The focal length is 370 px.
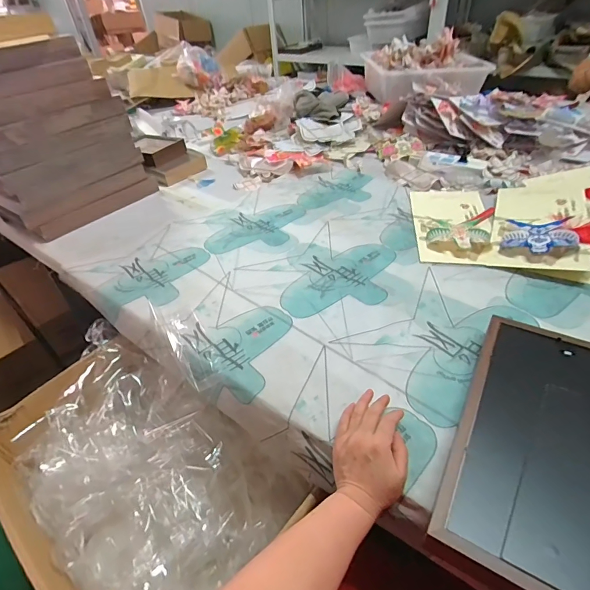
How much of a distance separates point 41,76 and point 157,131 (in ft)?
2.17

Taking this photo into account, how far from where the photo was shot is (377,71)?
162.6cm

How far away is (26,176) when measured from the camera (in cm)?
88.0

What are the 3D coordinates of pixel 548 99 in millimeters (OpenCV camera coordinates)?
(988, -762, 1421)

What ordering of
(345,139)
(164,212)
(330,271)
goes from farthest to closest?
1. (345,139)
2. (164,212)
3. (330,271)

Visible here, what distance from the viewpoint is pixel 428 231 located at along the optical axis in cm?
84.7

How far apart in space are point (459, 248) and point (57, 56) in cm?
104.2

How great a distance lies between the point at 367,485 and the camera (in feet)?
1.38

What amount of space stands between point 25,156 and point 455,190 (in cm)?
110.2

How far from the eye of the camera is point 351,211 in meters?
0.98

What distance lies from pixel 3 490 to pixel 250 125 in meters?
1.35

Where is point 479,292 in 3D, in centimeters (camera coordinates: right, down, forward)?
(34.2, -0.4, 67.9)

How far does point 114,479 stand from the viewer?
23.16 inches

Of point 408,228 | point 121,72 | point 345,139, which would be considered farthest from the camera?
point 121,72

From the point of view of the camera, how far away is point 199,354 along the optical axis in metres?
0.61

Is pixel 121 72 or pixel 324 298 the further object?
pixel 121 72

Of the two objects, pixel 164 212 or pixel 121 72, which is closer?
pixel 164 212

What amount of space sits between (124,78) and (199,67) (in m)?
0.59

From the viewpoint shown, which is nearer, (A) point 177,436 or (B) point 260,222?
(A) point 177,436

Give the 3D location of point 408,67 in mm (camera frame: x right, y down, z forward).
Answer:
(479, -957, 1539)

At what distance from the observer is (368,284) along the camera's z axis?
0.73 meters

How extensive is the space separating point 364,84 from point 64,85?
1.42 m

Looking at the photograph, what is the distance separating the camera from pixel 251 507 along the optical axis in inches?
24.71
